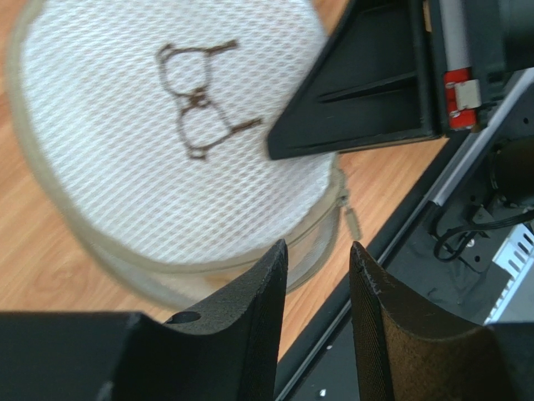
Operator: Is the tool tip left of the small black bra drawing?
Robot: nope
Operator: Along the line the hand is pointing, how far ahead of the fingertips does the small black bra drawing lie?
Robot: approximately 6.6cm
